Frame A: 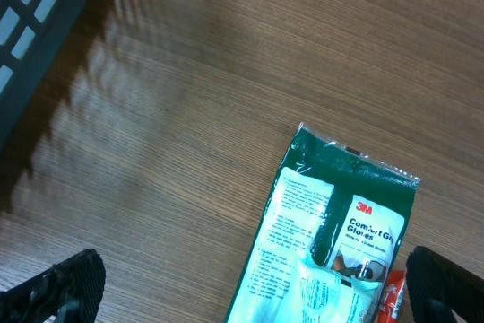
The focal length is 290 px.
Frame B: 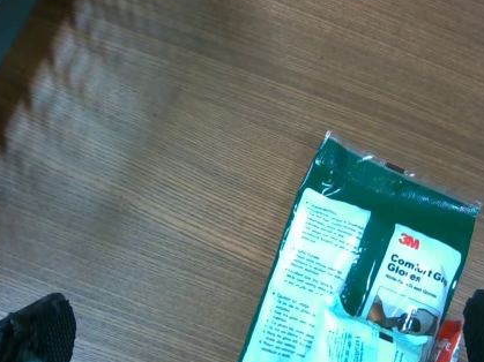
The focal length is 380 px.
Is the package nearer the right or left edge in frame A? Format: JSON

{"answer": "right"}

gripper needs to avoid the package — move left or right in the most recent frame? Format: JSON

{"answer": "left"}

